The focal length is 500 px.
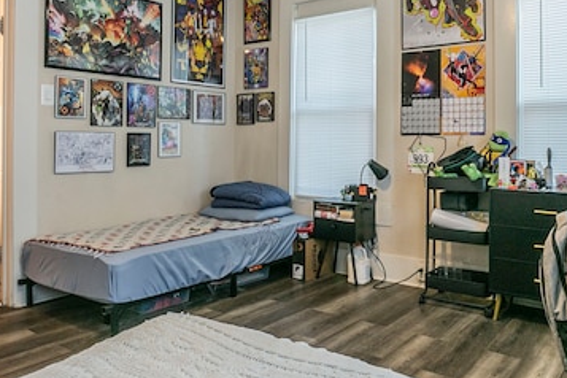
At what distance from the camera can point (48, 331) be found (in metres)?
3.23

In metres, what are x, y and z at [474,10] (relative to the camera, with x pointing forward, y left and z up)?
(3.58, -1.43, 1.34)

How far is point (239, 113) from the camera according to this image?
5.14 m

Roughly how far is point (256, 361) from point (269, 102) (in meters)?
3.78

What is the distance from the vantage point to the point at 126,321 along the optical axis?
336cm

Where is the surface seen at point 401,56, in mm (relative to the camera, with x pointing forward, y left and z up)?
(4004, -973, 1099)

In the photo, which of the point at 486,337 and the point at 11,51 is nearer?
the point at 486,337

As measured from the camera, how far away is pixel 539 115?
343 centimetres

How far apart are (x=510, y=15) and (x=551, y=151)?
1.02 meters

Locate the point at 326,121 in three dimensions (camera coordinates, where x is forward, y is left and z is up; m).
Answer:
(4.54, -0.40, 0.63)

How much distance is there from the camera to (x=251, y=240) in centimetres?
393

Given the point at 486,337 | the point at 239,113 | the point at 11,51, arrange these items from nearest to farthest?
1. the point at 486,337
2. the point at 11,51
3. the point at 239,113

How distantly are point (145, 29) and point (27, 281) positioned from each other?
2.17 meters

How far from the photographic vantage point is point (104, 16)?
13.0ft

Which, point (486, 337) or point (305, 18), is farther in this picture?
point (305, 18)

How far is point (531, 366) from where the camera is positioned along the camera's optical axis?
2607 millimetres

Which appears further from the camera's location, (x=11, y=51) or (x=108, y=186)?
(x=108, y=186)

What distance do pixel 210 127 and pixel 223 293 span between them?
174 centimetres

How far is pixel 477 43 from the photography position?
360cm

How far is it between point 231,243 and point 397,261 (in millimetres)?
1412

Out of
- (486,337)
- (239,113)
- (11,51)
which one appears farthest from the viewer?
(239,113)

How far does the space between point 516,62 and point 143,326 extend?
3085 millimetres

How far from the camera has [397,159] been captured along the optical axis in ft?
13.5
